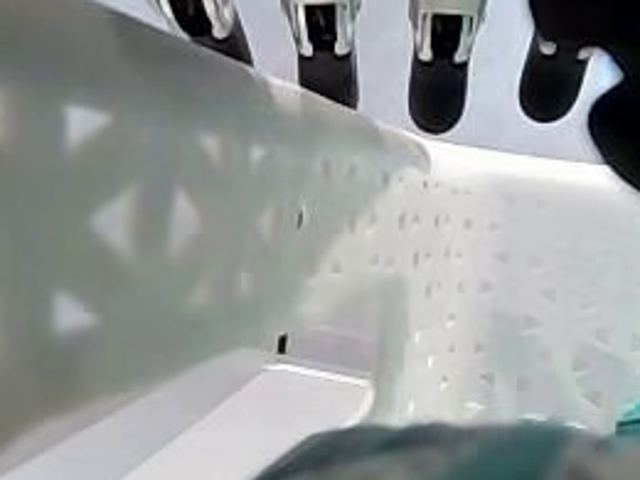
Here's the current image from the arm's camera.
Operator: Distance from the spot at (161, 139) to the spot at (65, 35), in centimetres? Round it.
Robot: About 2 cm apart.
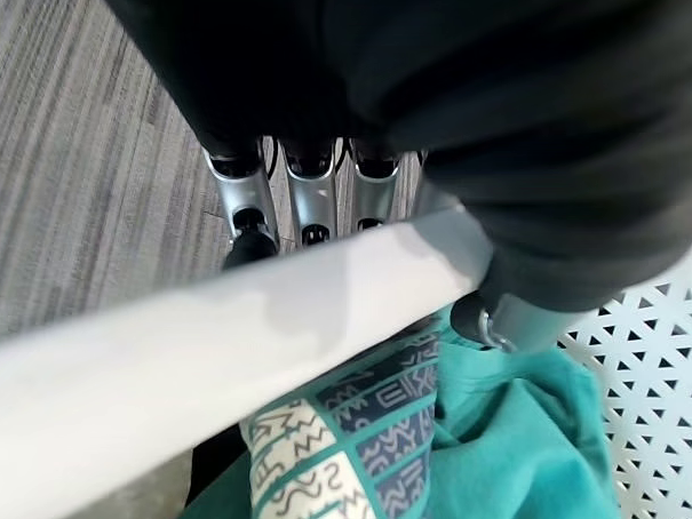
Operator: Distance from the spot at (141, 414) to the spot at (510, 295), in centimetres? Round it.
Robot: About 8 cm apart.
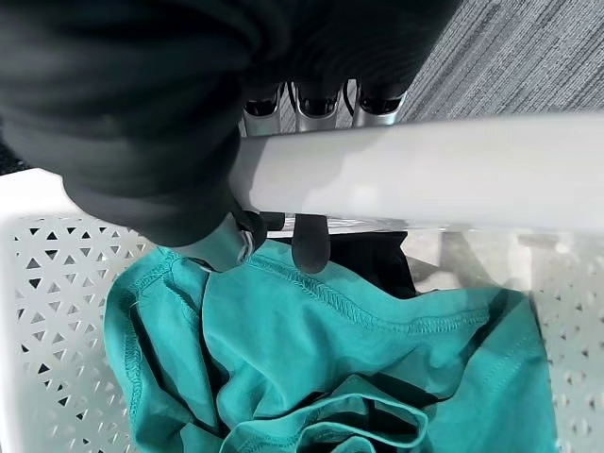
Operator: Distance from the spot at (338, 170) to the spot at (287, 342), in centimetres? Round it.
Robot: About 12 cm apart.
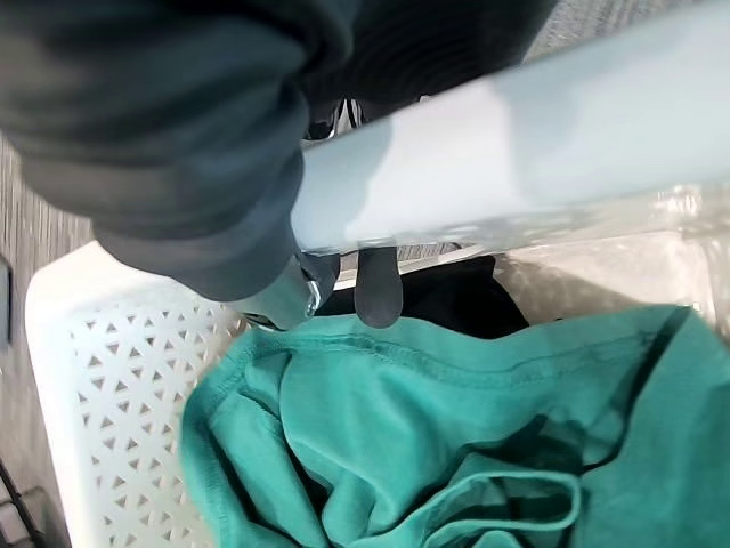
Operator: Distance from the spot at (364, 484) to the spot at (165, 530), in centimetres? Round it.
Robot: About 10 cm apart.
